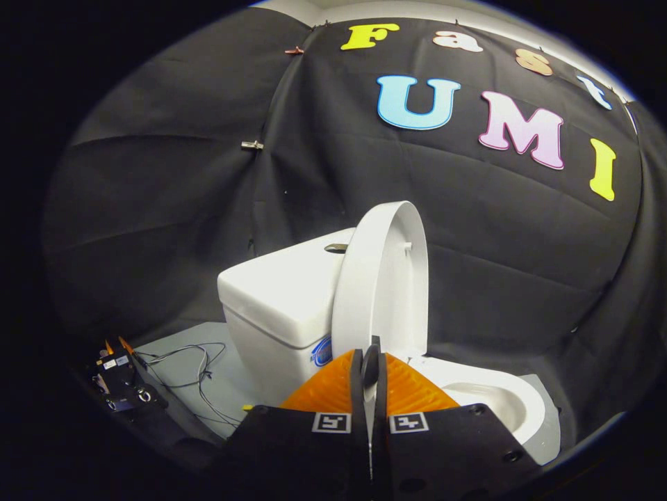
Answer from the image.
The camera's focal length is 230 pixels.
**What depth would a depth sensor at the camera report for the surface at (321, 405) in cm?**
Approximately 7.8 cm.

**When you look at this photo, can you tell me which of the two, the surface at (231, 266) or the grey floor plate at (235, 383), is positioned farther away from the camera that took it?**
The surface at (231, 266).

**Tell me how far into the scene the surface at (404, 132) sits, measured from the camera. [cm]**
Approximately 67.2 cm.

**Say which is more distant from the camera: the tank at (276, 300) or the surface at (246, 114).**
The surface at (246, 114).

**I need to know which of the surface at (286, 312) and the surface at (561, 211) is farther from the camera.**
The surface at (561, 211).

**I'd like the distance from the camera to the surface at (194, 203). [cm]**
Approximately 80.5 cm.

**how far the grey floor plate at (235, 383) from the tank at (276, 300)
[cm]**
Approximately 75.8 cm.

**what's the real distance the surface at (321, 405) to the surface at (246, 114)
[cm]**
Approximately 113.1 cm.

